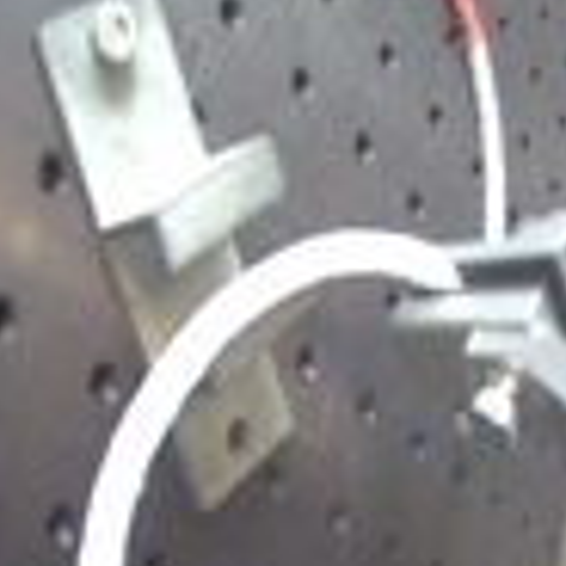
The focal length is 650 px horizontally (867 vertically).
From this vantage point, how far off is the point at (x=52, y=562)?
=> 12.5 cm
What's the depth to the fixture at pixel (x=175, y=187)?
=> 12.0 cm
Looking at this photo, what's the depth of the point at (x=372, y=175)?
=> 18.3 cm
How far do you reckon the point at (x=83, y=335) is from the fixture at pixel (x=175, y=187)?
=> 3.2 cm
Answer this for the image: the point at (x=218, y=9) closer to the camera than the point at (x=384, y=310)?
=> Yes
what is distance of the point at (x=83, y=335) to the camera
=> 13.1 cm
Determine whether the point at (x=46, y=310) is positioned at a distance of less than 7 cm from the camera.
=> No
